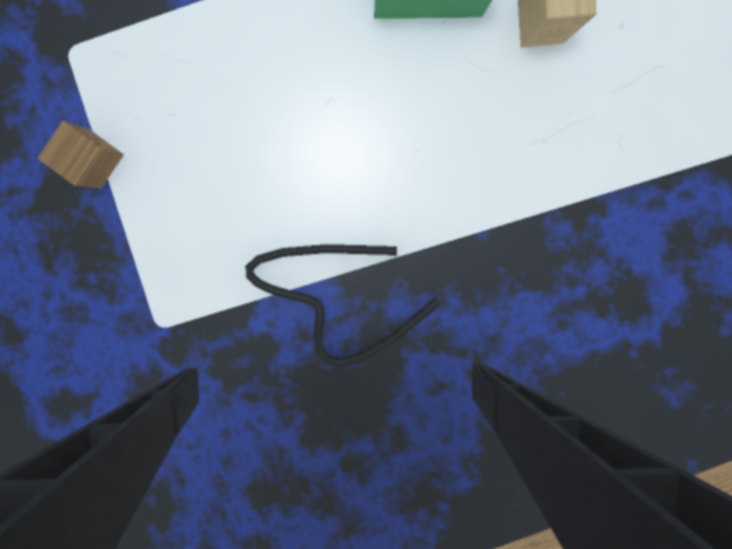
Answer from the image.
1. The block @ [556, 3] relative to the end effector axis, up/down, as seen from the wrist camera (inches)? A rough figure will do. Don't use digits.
up seven inches
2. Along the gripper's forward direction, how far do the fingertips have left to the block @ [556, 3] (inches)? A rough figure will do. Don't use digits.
five inches
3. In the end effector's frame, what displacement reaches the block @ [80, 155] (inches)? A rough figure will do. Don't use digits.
left six inches / up four inches / forward six inches
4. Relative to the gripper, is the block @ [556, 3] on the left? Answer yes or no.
no
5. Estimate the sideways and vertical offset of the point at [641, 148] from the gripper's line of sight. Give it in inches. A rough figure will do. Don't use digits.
right eight inches / up four inches
